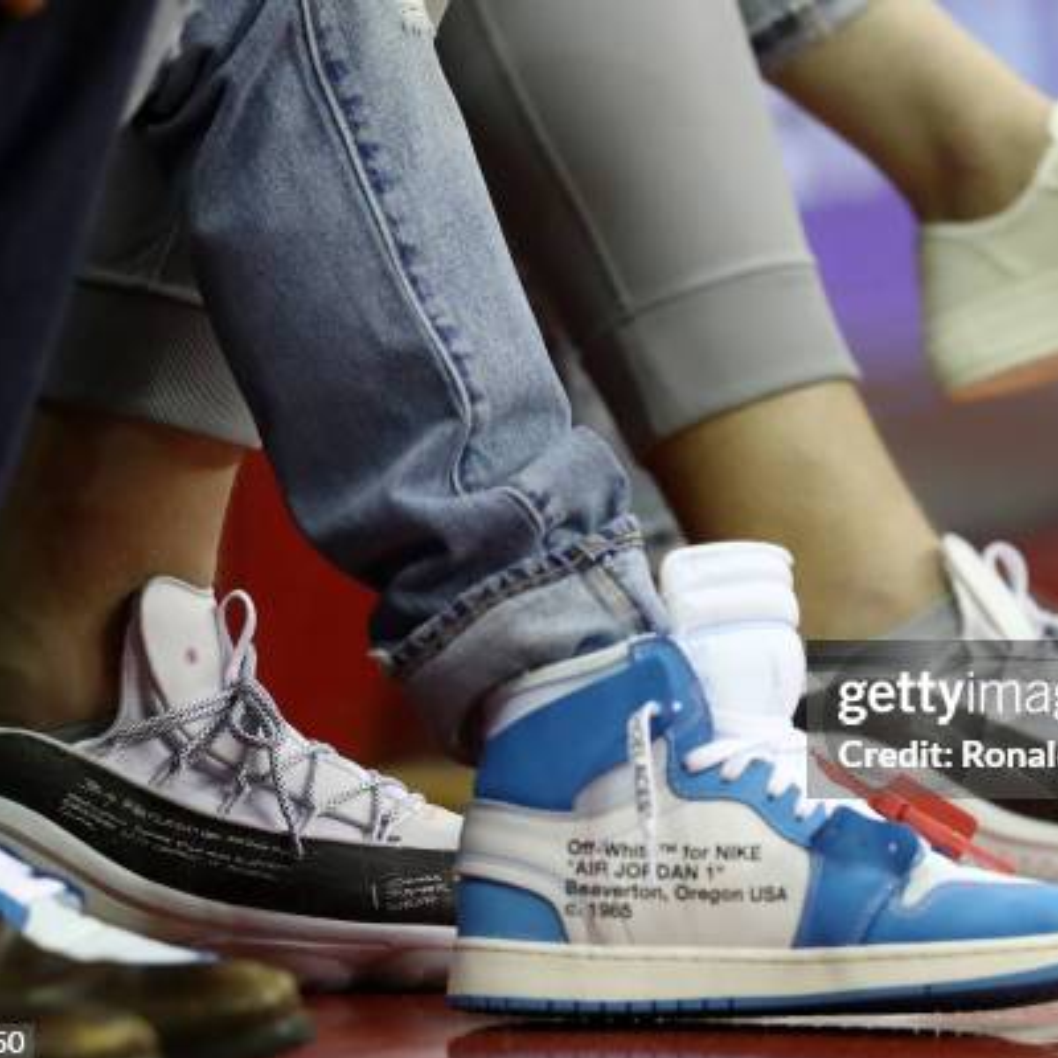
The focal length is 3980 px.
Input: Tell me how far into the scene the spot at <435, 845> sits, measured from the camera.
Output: 1800mm, roughly.
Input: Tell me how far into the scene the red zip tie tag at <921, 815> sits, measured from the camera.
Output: 1657mm, roughly.
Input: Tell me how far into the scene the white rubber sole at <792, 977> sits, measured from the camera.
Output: 1585mm, roughly.
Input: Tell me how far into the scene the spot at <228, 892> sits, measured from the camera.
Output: 1773mm, roughly.
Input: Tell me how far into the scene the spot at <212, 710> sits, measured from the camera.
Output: 1790mm, roughly.
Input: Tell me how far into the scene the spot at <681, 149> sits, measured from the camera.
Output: 1956mm, roughly.
